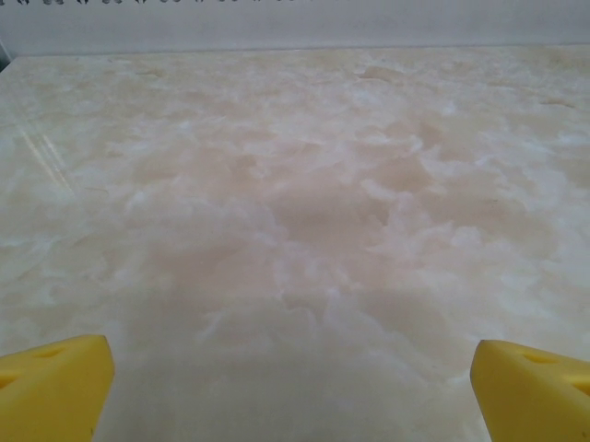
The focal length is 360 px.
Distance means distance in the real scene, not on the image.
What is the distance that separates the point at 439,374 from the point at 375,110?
21.6 cm

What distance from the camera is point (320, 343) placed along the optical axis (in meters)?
0.171

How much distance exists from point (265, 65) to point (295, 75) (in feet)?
0.116

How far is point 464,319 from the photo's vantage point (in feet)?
0.586

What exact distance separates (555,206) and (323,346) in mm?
179

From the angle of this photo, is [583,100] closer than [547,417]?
No

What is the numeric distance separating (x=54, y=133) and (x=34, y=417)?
0.280 meters

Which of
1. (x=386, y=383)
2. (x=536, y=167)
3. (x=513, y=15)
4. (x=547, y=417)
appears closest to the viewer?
(x=547, y=417)

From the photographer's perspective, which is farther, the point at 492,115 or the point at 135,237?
the point at 492,115

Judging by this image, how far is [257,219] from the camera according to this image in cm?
22.3

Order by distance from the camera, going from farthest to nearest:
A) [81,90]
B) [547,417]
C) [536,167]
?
[81,90]
[536,167]
[547,417]

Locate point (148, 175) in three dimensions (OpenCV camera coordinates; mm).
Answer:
(-97, -34, 250)

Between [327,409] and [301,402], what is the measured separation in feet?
0.037

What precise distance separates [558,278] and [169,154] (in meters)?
0.257

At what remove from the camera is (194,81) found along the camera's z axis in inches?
13.20

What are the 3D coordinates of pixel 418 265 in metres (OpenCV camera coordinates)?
(0.072, 0.023, 0.200)

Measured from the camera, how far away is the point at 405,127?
286mm

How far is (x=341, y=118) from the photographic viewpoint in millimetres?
295

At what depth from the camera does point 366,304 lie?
185 millimetres

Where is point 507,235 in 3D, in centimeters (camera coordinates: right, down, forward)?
(13.0, 0.7, 21.4)

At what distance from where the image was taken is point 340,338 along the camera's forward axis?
0.173 m

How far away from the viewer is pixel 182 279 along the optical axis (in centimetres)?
19.5

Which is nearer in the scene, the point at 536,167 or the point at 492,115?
the point at 536,167
